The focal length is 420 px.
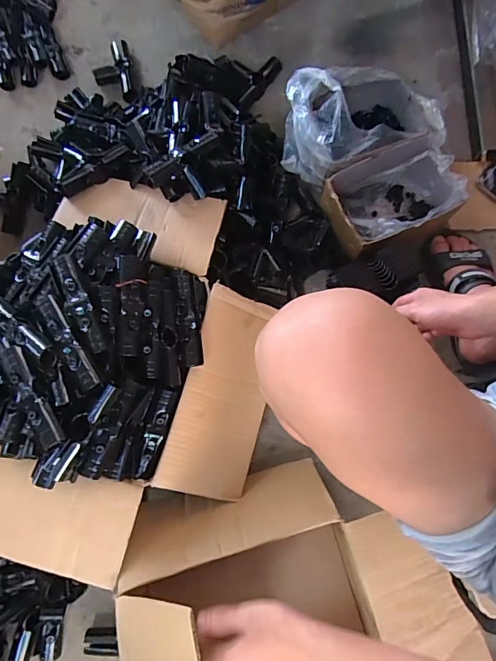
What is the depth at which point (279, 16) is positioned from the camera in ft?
2.994

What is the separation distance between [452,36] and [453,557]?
999 mm

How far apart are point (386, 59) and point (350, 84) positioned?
0.157 meters

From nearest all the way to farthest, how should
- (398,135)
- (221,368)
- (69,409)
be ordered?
(69,409) < (221,368) < (398,135)

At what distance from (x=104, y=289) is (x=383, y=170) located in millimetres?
530

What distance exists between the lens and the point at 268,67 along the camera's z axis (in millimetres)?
854

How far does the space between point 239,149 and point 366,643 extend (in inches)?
26.33

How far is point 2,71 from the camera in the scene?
918mm

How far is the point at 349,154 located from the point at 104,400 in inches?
21.91

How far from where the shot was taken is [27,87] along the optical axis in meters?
0.918

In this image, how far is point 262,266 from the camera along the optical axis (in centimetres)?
72.5

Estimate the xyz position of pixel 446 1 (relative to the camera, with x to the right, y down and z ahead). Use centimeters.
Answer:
(42.9, -70.9, 91.2)

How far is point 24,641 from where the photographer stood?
631 millimetres

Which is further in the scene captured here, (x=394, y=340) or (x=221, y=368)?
(x=221, y=368)

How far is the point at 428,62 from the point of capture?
882 mm

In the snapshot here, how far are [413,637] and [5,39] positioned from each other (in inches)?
51.44

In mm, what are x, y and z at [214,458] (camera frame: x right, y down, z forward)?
(-49, 188, 624)

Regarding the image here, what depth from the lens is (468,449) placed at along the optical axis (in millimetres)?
338

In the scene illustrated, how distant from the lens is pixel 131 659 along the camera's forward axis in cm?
51.7

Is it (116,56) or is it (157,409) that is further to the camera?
(116,56)

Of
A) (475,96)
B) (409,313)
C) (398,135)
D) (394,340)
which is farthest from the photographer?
(475,96)

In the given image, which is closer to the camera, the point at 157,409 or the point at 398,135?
the point at 157,409

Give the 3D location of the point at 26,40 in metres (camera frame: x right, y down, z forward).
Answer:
(-0.478, -0.627, 0.914)
